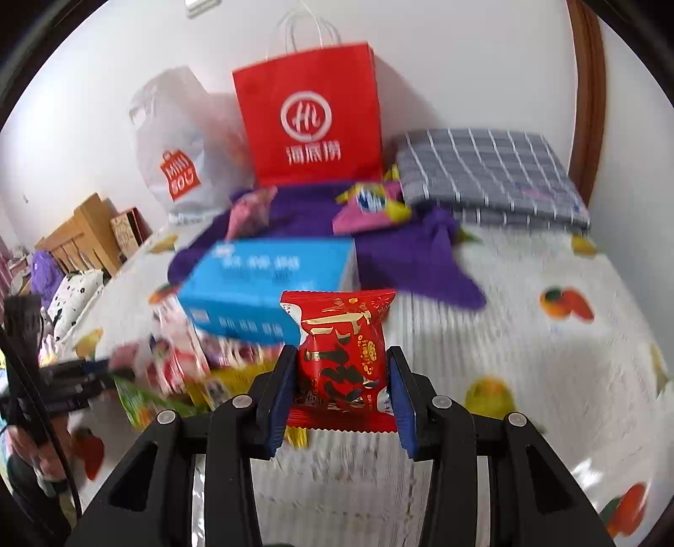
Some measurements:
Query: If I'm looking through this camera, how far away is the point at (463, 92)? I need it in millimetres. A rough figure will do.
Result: 349 millimeters
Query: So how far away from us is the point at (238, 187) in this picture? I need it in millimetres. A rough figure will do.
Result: 440 millimeters
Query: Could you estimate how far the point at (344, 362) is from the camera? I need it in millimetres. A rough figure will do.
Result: 102 millimeters
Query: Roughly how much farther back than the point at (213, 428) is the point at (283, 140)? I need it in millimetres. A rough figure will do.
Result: 312 millimeters
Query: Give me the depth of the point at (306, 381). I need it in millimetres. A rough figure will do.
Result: 103 millimeters
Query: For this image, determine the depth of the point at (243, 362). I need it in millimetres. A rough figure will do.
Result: 188 millimeters
